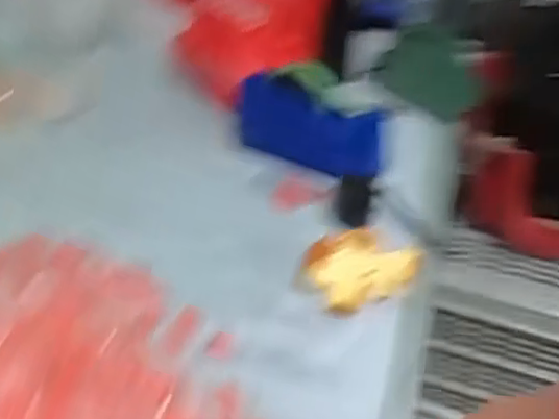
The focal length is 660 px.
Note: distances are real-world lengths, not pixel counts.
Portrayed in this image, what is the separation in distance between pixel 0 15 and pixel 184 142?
386 mm

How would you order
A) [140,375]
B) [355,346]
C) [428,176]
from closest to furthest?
[140,375]
[355,346]
[428,176]

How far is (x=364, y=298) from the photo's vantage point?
0.69 metres

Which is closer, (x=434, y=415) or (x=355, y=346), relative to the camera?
(x=355, y=346)

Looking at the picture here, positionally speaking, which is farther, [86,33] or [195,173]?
[86,33]

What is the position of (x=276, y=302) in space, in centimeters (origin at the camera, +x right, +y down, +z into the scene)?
(-0.3, 9.9, 70.1)

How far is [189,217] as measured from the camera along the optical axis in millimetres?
840

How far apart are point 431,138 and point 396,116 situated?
60mm

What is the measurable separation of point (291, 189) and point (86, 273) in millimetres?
279

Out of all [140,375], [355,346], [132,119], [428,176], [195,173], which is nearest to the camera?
[140,375]

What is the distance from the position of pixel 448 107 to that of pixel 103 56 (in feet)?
1.91

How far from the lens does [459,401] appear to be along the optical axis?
100.8 centimetres

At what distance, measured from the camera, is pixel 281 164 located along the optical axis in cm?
88.0

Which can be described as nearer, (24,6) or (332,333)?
(332,333)

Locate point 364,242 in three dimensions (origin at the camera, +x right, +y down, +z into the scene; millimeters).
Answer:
(89, 35, 701)

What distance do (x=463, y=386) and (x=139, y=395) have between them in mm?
610

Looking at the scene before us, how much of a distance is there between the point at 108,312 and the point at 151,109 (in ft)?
1.70

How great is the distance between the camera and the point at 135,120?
106.5cm

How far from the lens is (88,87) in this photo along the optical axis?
109.1cm

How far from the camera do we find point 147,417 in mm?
522

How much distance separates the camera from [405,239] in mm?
759

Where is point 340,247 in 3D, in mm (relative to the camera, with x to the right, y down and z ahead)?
(63, 39, 686)

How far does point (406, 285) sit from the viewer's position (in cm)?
69.5
